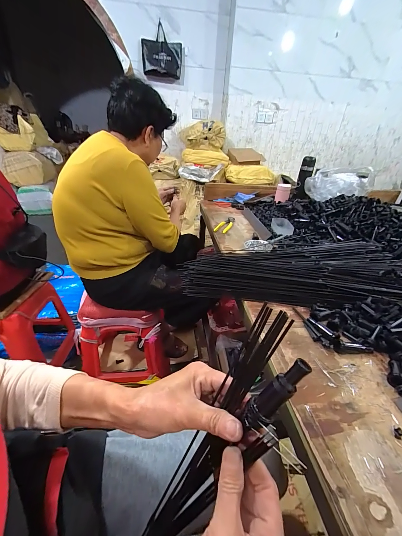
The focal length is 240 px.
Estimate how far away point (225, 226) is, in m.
0.937
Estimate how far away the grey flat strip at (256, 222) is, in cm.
97.6
